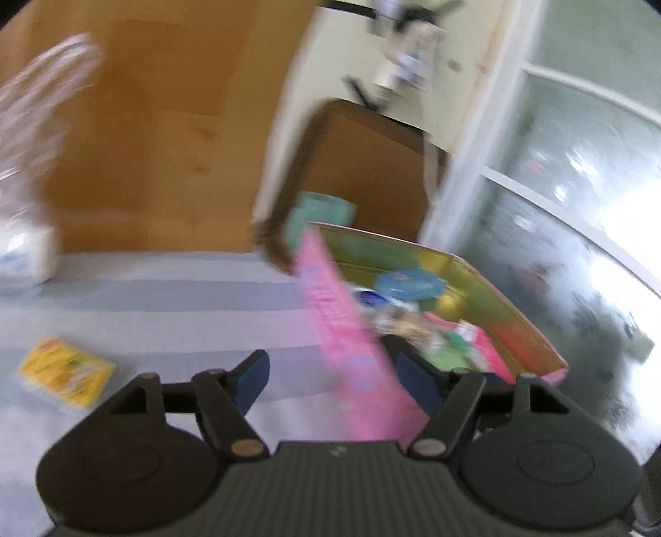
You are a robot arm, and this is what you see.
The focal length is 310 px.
How far is the pink tin box at column 343, row 331 from me, looking through this camera, in inches? Answer: Approximately 10.9 inches.
